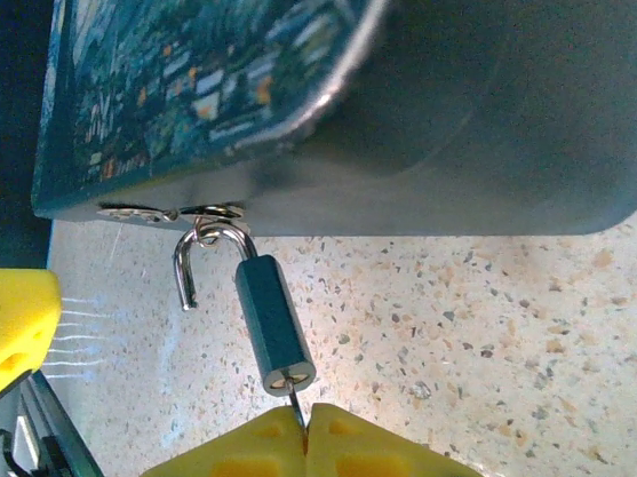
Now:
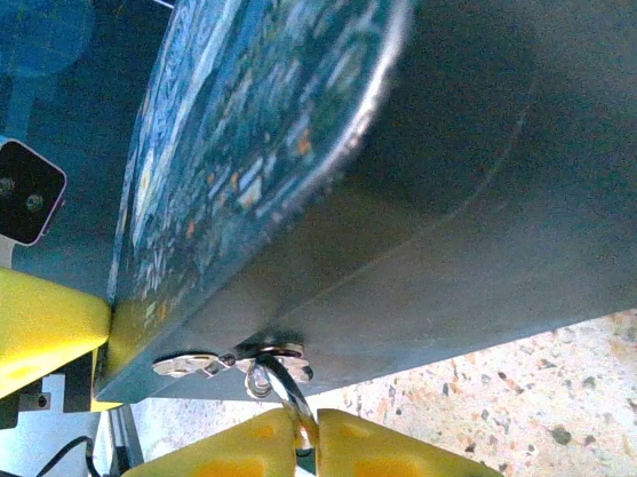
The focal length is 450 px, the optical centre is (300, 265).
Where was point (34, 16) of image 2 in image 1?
out of view
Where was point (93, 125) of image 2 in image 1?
out of view
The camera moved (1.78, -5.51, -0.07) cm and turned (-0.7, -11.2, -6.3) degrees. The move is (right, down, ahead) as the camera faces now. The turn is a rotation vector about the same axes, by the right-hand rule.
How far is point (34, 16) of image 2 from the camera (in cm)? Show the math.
Match in image 1: out of view, so can't triangulate
Depth: about 56.5 cm
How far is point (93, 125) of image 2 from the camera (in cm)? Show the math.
Match in image 1: out of view, so can't triangulate
Depth: about 61.3 cm
